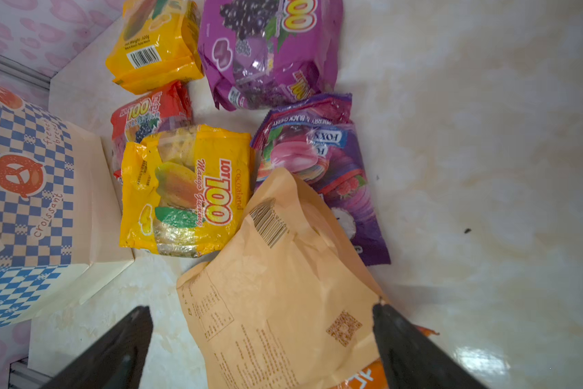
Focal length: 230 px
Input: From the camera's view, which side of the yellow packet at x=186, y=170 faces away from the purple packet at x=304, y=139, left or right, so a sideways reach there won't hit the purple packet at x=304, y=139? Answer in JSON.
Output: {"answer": "left"}
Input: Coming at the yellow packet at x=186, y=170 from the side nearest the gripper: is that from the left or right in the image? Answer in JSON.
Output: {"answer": "right"}
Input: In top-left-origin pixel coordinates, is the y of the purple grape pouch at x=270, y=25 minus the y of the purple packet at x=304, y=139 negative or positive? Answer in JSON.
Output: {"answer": "negative"}
